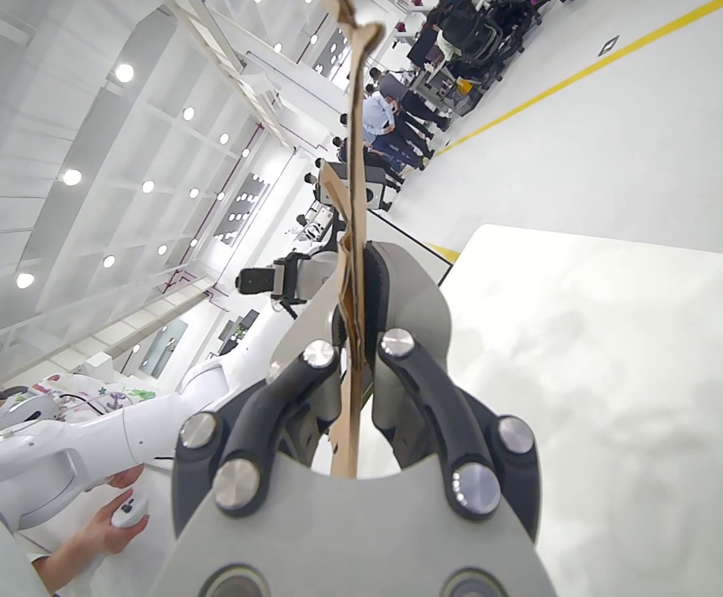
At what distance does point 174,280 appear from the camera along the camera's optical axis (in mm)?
6687

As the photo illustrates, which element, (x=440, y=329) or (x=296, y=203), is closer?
(x=440, y=329)

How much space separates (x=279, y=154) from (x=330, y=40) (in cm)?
258.8

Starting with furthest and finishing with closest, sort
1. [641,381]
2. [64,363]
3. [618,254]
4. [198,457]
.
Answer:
[64,363]
[618,254]
[641,381]
[198,457]

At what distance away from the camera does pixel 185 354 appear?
647.8 centimetres

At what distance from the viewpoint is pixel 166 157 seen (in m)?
5.04

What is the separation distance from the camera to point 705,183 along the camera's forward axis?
31.79 inches

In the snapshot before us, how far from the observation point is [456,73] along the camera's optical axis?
9.620 feet

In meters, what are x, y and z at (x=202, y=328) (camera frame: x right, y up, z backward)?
(-3.218, -0.578, -6.542)

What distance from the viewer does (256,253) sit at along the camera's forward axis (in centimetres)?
665.7

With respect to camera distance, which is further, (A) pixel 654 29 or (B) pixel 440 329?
(A) pixel 654 29

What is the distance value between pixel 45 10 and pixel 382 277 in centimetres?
493.9

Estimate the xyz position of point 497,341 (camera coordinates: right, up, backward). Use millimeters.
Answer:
(191, -58, -444)

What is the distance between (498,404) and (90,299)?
687.7 cm

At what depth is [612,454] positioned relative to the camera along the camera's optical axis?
0.25 meters

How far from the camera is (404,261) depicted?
0.358 ft

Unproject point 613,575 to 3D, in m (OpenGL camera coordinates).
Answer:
(0.178, -0.199, -0.214)

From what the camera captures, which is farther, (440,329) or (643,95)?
(643,95)

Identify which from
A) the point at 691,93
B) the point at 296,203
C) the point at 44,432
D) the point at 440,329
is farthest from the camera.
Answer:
the point at 296,203

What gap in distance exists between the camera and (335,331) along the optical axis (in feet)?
0.32

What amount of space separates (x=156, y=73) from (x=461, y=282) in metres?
5.48

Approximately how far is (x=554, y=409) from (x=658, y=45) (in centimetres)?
192.3

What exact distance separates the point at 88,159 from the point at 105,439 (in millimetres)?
5234
